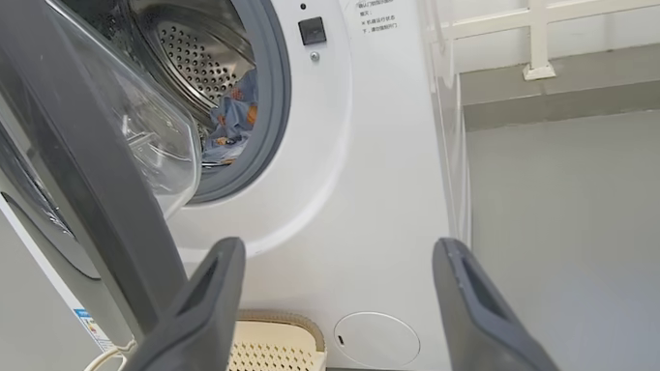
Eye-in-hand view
Operator: Work out how far the point at 631,83 is from the camera's viewpoint.
Robot: 98 centimeters.
Operator: Next, the distance between the point at 548,60 and the point at 305,29.
Robot: 93 centimeters.
Operator: Depth to the point at 337,230, please.
Robot: 48 centimeters.
Operator: What depth would a depth sensor at the camera report for the point at 577,5?
Robot: 99 centimeters.
Operator: how far away is the point at 577,5 from the point at 631,83
Robot: 20 centimeters.
Operator: How far does the point at 305,29 lie from the point of view of this shot?
Robot: 40 centimeters.
